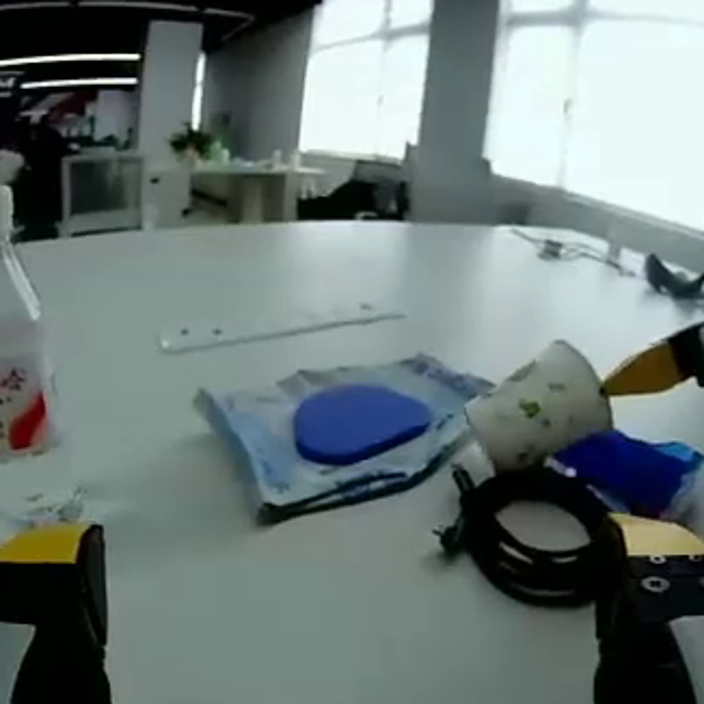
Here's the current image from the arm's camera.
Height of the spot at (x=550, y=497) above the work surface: 0 cm.
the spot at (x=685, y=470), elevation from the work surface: 4 cm.
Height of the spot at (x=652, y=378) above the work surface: 10 cm.
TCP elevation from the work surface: 10 cm.
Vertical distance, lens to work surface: 19 cm.
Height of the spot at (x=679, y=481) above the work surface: 4 cm.
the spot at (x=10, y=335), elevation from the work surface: 12 cm.
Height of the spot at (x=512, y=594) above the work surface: 0 cm.
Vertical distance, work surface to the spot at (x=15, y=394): 9 cm.
